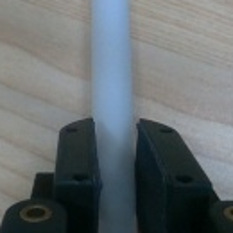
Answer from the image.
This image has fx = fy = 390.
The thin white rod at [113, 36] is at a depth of 114 millimetres.
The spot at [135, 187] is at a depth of 95 millimetres.
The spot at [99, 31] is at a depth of 119 millimetres.
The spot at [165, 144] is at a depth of 88 millimetres.
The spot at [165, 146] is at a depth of 88 millimetres.
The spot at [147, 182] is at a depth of 87 millimetres.
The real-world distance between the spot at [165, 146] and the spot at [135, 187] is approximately 14 millimetres.
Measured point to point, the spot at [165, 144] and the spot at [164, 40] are 54 millimetres apart.
